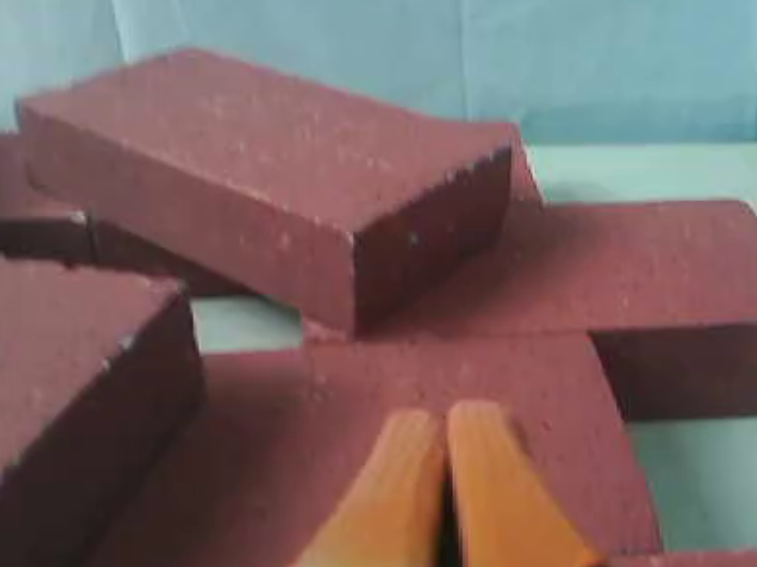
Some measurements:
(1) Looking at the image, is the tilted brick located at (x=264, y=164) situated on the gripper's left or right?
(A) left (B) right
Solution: (A)
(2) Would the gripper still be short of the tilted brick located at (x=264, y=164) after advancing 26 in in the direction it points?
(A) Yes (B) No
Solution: (B)
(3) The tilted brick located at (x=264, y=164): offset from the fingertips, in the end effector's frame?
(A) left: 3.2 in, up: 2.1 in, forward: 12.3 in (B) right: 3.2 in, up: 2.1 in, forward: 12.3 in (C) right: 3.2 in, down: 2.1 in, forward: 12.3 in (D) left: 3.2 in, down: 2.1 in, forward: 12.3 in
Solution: (D)
